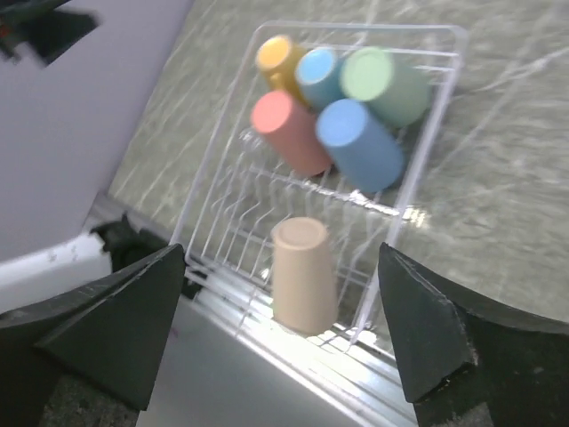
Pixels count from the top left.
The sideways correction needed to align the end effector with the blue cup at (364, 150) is 0.088 m to the right.
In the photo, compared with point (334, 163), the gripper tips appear lower.
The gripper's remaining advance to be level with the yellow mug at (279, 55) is 0.409 m.
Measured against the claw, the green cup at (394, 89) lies right.
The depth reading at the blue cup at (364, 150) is 0.400 m.
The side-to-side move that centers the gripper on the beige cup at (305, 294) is 0.020 m to the right.
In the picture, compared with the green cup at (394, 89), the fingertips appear lower.
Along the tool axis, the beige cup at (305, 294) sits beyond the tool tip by 0.097 m.
